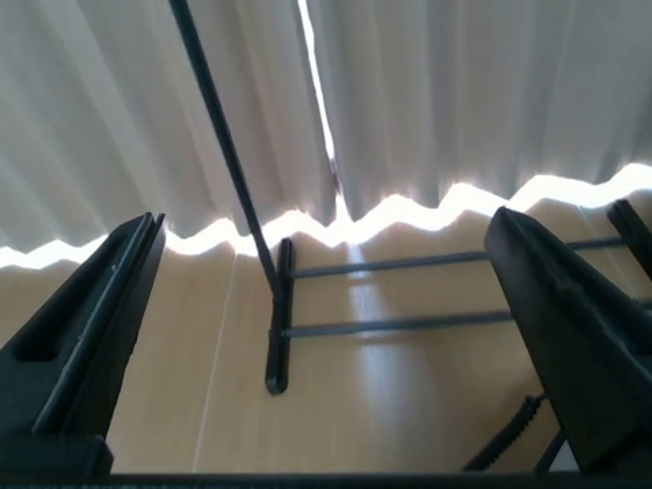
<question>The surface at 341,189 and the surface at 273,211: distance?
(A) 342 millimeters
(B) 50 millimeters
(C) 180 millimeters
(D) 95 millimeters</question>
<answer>C</answer>
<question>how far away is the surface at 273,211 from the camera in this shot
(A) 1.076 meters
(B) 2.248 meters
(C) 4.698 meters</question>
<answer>A</answer>
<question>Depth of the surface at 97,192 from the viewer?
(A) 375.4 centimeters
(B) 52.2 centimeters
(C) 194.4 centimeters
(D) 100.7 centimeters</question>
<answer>D</answer>
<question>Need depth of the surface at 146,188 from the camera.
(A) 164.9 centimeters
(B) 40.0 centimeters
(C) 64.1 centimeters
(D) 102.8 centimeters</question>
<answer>D</answer>
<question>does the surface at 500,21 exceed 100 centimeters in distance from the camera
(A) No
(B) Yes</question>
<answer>A</answer>
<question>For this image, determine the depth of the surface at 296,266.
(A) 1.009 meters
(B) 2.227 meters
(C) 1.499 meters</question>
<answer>A</answer>
